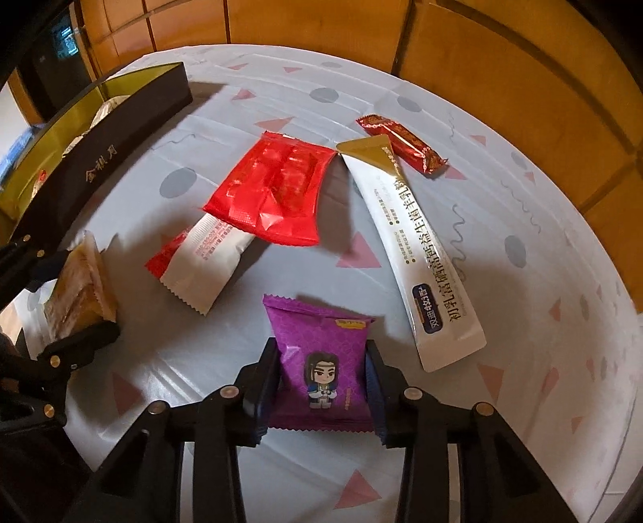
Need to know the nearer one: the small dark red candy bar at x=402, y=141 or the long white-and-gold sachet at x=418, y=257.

The long white-and-gold sachet.

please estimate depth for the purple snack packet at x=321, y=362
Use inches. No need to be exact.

Roughly 4 inches.

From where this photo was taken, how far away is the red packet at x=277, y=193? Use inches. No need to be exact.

Roughly 5 inches.

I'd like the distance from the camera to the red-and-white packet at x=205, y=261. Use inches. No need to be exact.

Roughly 5 inches.

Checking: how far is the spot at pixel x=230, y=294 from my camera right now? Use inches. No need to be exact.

Roughly 5 inches.

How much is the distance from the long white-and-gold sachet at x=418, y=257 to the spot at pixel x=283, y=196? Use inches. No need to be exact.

Roughly 3 inches.

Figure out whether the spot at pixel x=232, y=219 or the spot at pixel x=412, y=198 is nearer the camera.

The spot at pixel x=232, y=219.

